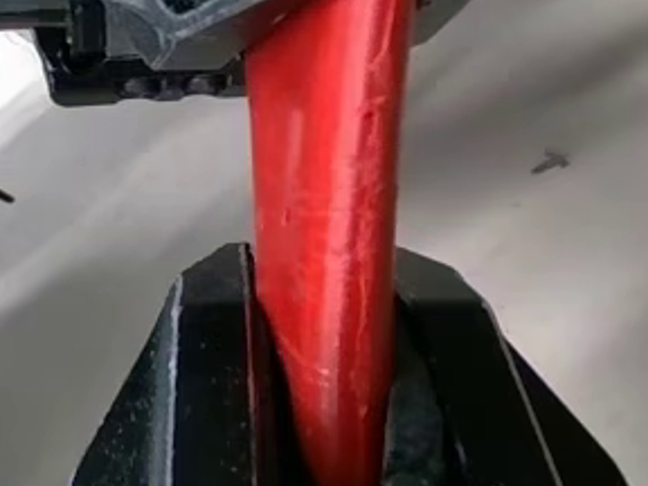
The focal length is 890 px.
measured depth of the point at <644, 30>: 22 cm
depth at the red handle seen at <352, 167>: 6 cm
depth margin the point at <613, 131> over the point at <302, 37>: 15 cm
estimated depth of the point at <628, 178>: 20 cm
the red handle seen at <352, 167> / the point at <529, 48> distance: 19 cm
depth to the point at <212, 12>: 7 cm
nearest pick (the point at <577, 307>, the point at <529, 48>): The point at <577, 307>
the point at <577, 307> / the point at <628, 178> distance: 3 cm
